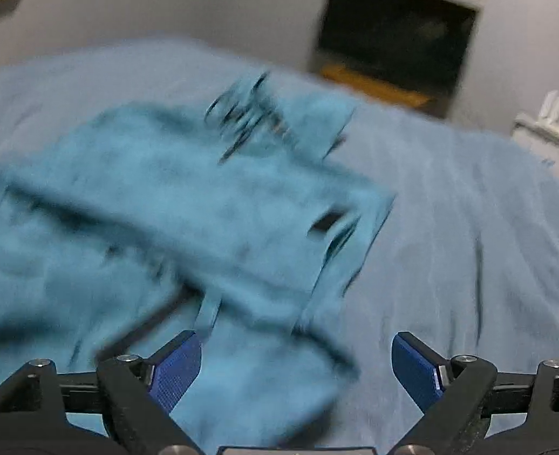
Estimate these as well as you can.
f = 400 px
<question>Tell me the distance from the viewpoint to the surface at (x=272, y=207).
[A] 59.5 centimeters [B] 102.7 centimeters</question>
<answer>A</answer>
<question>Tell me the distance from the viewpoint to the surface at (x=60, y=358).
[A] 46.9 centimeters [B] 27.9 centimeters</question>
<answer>B</answer>
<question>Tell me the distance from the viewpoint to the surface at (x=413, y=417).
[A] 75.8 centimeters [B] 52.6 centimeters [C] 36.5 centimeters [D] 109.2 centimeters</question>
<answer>C</answer>
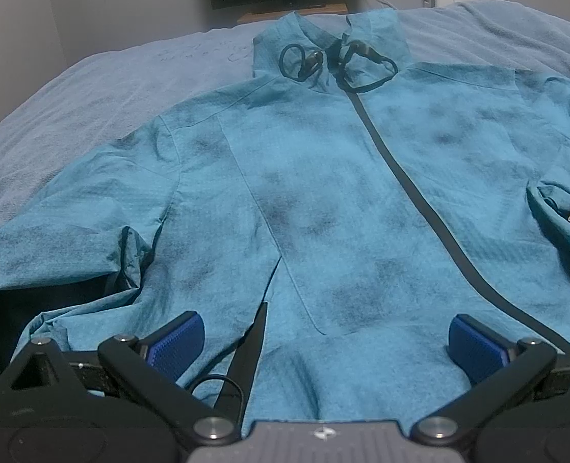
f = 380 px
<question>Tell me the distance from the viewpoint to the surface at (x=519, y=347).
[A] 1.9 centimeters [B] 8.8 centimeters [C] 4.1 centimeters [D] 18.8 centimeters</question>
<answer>B</answer>
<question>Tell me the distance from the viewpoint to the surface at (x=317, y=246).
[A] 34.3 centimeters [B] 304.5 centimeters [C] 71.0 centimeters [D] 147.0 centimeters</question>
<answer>A</answer>
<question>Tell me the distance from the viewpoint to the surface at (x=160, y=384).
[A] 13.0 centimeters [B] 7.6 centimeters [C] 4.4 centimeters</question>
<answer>B</answer>
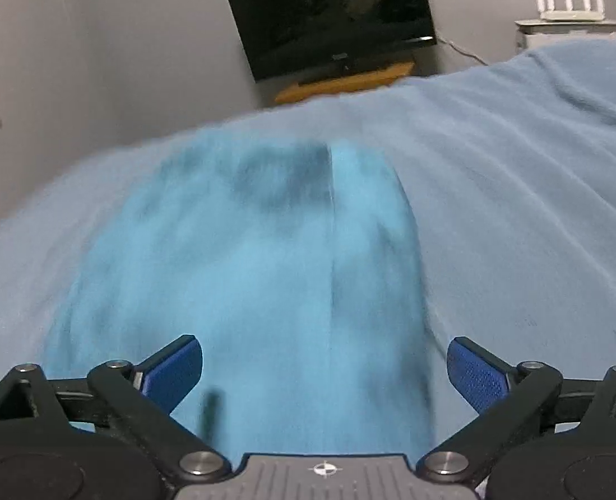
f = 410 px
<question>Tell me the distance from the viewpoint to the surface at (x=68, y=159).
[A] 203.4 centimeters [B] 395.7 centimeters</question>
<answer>A</answer>
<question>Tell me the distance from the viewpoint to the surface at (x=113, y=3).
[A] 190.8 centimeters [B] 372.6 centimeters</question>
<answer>A</answer>
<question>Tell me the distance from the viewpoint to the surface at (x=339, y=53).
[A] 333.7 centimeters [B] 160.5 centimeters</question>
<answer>B</answer>
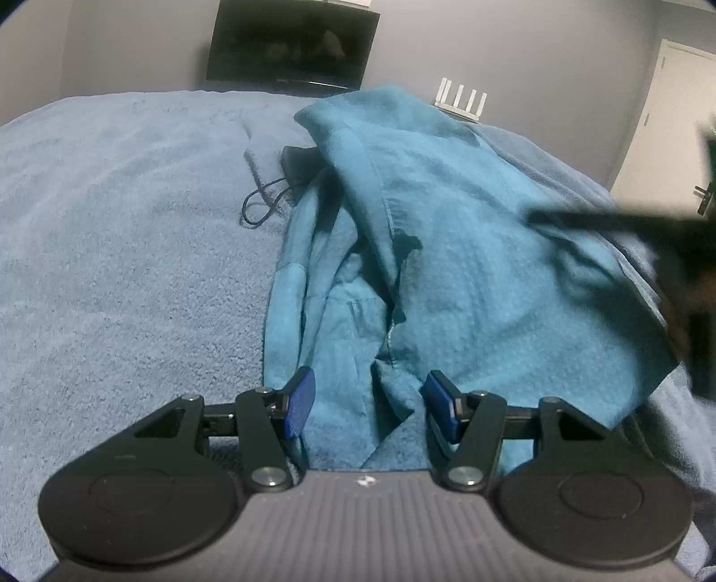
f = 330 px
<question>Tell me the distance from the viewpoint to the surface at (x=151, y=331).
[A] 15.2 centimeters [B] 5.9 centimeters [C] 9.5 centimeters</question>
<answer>A</answer>
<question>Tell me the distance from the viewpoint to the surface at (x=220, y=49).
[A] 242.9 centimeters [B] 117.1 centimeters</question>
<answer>B</answer>
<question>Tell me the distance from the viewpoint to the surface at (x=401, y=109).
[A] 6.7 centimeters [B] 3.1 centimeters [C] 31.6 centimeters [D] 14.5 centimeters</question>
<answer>C</answer>
